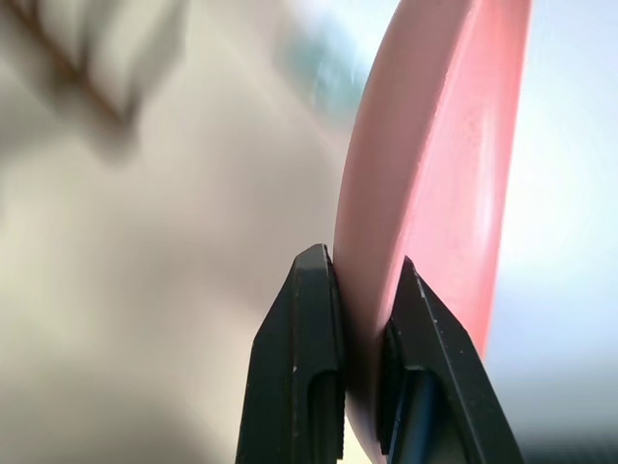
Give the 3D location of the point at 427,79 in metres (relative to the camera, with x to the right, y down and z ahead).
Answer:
(0.021, -0.025, 0.063)

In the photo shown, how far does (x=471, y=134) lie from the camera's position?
0.18 meters

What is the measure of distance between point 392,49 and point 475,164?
0.455 ft

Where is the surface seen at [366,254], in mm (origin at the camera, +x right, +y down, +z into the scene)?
(11, 4, 66)

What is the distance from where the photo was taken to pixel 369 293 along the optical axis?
66 millimetres

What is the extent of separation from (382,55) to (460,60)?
0.056ft

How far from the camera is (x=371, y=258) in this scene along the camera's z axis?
6.5 centimetres

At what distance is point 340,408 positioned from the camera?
0.06 m

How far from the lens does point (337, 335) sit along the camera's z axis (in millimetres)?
62

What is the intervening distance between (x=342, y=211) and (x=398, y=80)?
0.084ft

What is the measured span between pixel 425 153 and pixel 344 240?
21 mm

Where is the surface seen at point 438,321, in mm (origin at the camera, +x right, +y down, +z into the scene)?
(23, 15, 64)

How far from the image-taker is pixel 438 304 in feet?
0.22

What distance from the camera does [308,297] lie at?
0.219ft

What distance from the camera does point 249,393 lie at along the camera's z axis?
59 mm

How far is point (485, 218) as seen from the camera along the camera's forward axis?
20.8 cm

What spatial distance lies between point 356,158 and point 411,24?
0.03 metres
